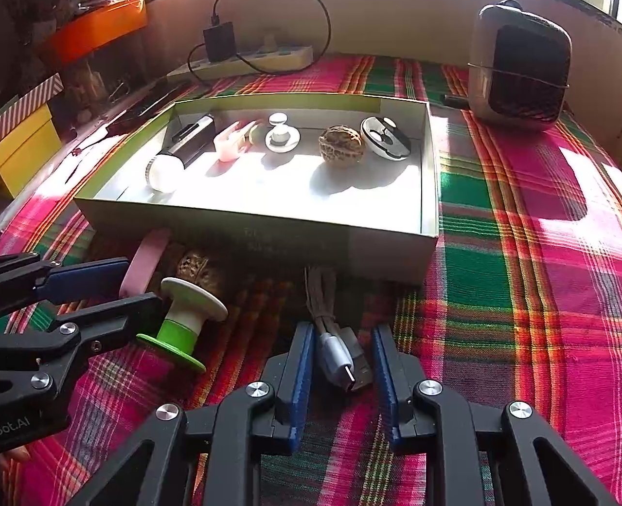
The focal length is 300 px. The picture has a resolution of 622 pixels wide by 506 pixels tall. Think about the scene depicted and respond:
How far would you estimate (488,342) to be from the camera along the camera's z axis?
11.6 centimetres

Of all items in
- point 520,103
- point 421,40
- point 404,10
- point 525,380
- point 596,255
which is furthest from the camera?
point 421,40

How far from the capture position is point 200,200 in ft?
0.66

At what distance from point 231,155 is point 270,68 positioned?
0.851 feet

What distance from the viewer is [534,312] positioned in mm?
121

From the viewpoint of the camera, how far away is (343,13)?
39.4 centimetres

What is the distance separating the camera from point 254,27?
17.43 inches

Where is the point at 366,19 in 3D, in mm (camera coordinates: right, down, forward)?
(85, -404, 393)

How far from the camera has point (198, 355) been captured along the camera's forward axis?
0.13 meters

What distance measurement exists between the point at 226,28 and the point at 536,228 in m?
0.51

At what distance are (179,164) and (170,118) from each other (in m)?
0.10

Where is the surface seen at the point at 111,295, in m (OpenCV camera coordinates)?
(-0.112, 0.023, 0.139)

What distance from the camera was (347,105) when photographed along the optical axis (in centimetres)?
22.0

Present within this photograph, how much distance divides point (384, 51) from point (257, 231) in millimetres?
479

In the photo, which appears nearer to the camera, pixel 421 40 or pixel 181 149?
pixel 181 149

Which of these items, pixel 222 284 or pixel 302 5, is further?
pixel 302 5

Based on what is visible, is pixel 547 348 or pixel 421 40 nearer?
pixel 547 348

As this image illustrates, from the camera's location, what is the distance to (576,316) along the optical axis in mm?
114

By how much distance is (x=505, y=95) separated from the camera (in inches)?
8.59

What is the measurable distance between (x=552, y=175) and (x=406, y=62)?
0.34 metres

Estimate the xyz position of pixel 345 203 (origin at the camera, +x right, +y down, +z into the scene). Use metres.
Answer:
(0.021, -0.030, 0.182)

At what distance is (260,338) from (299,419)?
0.194ft

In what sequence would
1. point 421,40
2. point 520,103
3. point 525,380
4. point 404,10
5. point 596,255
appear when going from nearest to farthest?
point 525,380, point 596,255, point 520,103, point 404,10, point 421,40
